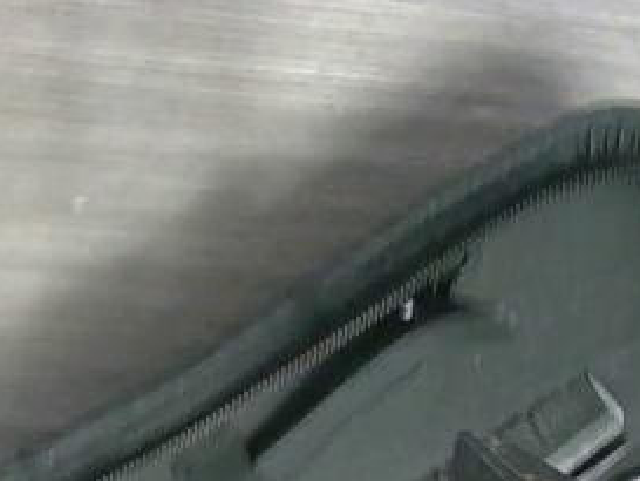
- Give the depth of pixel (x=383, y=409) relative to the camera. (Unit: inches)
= 9.8
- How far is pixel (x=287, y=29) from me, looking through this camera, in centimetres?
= 24.5
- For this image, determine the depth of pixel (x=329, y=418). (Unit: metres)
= 0.238
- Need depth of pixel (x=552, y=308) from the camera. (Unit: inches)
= 10.3
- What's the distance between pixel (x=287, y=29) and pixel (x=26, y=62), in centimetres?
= 6.2
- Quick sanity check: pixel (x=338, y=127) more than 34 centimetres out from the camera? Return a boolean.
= false
